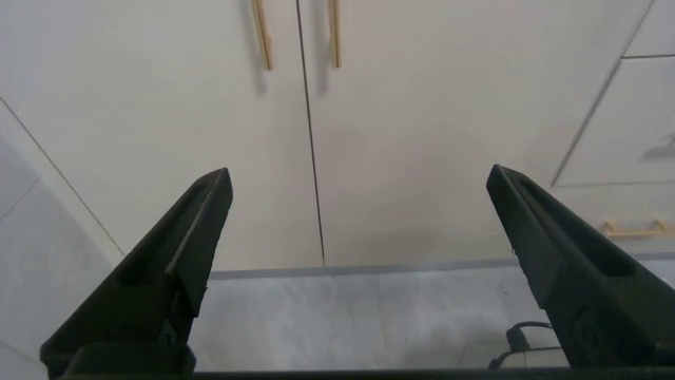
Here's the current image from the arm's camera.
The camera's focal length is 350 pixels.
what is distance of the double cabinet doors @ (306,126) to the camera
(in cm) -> roughly 47.9 cm
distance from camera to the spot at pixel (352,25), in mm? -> roughly 387 mm
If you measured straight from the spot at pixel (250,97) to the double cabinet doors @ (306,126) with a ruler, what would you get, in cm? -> roughly 8.4 cm
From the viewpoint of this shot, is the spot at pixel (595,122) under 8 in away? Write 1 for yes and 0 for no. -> 0
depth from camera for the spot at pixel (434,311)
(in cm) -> roughly 75.7 cm
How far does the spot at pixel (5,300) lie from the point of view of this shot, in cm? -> roughly 47.9 cm
